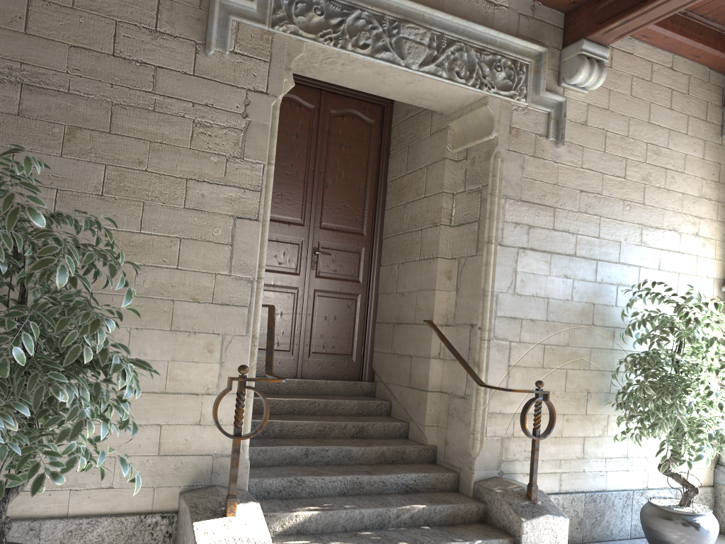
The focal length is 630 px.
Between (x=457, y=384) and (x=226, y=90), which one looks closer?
(x=226, y=90)

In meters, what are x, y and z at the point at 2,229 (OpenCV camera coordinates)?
(-1.15, -0.23, 2.01)

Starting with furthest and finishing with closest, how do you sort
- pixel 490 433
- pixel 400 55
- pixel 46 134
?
pixel 490 433 > pixel 400 55 > pixel 46 134

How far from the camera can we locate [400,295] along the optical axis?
4.21m

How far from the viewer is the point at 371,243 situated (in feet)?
14.9

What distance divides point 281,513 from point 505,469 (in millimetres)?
1368

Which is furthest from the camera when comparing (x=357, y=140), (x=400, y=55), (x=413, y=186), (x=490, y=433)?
(x=357, y=140)

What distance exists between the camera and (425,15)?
131 inches

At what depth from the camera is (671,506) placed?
3551 mm

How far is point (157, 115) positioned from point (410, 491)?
2.29 m

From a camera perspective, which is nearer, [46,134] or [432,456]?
[46,134]

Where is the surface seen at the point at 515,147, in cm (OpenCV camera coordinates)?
(88, -88, 360)

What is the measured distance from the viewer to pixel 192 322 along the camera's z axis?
281 centimetres

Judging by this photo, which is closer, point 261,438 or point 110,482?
point 110,482

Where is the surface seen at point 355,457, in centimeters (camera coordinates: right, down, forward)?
(-4, 89, 356)

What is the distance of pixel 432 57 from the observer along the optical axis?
3.33 metres

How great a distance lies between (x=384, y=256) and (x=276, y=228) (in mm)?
797

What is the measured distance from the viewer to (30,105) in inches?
99.8

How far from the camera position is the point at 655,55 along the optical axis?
13.4 ft

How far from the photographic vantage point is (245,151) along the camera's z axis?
2.91 metres

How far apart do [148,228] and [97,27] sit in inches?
33.9

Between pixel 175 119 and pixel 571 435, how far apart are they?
110 inches

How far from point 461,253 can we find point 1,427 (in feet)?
8.58
